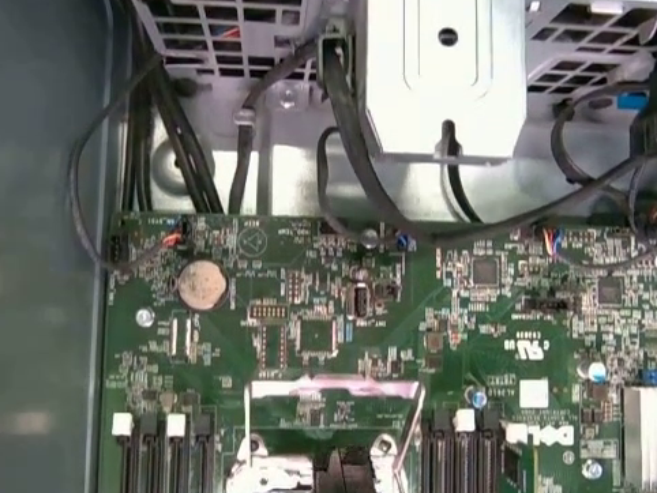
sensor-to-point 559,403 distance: 24.2 cm
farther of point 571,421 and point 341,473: point 571,421
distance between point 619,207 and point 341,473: 20.3 cm
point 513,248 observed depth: 24.4 cm
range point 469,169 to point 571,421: 12.2 cm
